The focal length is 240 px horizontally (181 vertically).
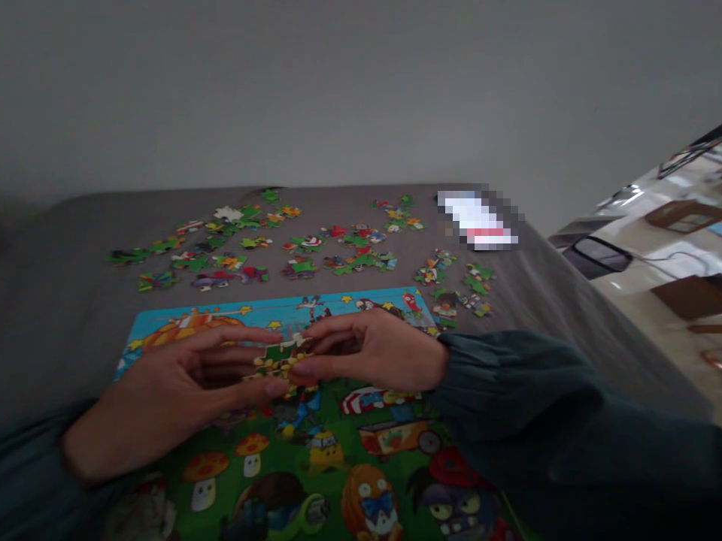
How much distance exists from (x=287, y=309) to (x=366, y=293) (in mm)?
91

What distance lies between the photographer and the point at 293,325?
0.24m

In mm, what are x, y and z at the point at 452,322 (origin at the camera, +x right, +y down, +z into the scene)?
(104, 79, 281)

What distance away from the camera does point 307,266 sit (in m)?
0.30

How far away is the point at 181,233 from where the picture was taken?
0.962 ft

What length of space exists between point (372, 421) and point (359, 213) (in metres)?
0.34

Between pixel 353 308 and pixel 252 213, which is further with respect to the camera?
pixel 252 213

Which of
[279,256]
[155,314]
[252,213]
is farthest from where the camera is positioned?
[252,213]

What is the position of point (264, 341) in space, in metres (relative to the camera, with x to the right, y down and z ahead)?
(-0.073, 0.072, 0.177)

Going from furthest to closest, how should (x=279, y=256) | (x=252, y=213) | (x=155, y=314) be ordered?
1. (x=252, y=213)
2. (x=279, y=256)
3. (x=155, y=314)

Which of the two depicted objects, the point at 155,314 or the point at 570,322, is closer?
the point at 155,314

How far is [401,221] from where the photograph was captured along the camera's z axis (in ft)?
1.25

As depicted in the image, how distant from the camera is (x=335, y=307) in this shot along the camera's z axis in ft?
0.87

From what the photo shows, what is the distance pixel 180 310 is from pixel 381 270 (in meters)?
0.23

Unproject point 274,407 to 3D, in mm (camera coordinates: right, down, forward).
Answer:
(-71, 151, 194)

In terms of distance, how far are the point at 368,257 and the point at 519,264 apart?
8.66 inches

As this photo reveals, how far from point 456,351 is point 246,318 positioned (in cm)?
19.7

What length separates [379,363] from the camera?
16.8cm

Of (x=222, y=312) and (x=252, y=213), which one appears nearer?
(x=222, y=312)

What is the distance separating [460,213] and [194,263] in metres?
0.40

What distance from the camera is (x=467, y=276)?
0.33 metres

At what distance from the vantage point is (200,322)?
229mm

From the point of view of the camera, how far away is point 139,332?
0.22m
